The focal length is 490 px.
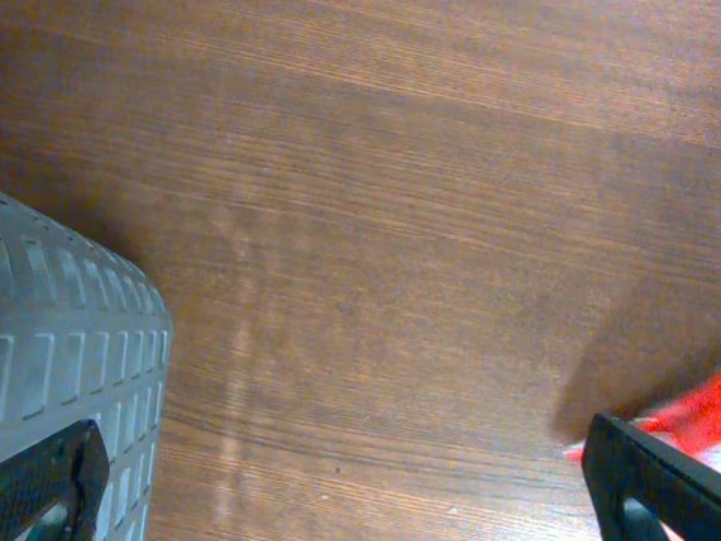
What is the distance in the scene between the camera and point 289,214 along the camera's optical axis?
0.357 metres

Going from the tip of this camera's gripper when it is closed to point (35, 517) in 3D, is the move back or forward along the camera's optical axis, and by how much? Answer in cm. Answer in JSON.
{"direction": "back", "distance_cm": 2.2}

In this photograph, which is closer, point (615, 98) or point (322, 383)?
point (322, 383)

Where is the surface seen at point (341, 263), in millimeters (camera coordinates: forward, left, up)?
(353, 14, 5)

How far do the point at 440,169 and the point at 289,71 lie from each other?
0.137 metres

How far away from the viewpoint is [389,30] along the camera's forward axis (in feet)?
1.219

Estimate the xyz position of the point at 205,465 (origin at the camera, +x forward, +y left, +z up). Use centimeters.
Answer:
(33.9, 10.9, -13.7)

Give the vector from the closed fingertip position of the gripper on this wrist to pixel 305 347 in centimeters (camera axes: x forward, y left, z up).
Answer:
(25.2, 3.6, -2.1)

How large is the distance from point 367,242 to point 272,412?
5.44 inches

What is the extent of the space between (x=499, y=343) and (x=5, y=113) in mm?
408

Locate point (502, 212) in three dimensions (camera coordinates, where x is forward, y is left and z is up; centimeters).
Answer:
(35.7, -10.3, 4.2)

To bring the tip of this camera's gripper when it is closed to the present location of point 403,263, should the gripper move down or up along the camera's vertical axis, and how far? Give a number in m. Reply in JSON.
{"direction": "up", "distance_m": 0.039}

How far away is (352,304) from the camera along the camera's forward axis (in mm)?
350

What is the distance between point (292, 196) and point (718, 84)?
12.97 inches

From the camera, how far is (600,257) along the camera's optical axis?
354 mm

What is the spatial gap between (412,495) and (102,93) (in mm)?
373

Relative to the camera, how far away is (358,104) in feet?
1.199

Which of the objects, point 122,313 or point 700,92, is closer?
point 122,313

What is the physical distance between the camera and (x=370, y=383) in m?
0.344

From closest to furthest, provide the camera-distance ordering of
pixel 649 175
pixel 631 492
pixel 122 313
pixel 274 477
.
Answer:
pixel 631 492
pixel 122 313
pixel 274 477
pixel 649 175

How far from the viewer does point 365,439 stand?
1.117 feet

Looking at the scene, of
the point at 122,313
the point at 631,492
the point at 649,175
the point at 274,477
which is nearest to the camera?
the point at 631,492

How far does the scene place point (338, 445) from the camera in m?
0.340

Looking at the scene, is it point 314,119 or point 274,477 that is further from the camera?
point 314,119

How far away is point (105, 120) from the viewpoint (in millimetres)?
363

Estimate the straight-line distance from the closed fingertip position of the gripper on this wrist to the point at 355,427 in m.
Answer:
0.258

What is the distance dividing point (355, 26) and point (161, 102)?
6.24 inches
